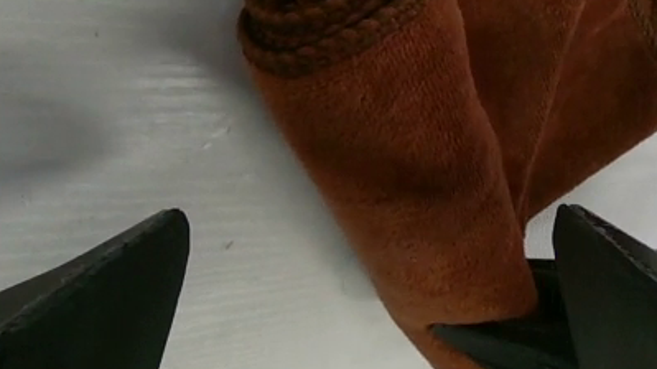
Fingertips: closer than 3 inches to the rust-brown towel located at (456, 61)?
yep
